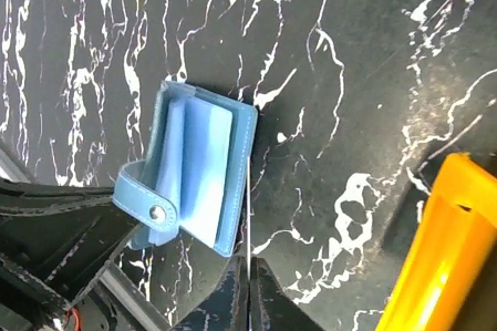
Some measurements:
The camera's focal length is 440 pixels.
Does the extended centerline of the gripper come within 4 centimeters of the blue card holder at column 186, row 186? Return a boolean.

False

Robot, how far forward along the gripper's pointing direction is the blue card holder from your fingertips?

11.6 centimeters

